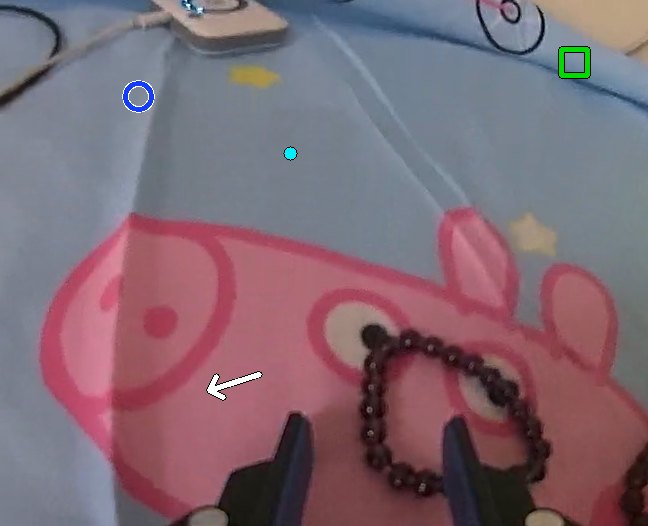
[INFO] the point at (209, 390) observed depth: 12.6cm
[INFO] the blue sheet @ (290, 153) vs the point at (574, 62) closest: the blue sheet @ (290, 153)
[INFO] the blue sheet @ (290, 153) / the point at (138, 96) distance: 7.9cm
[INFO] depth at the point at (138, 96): 20.4cm
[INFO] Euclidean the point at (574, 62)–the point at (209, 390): 38.3cm
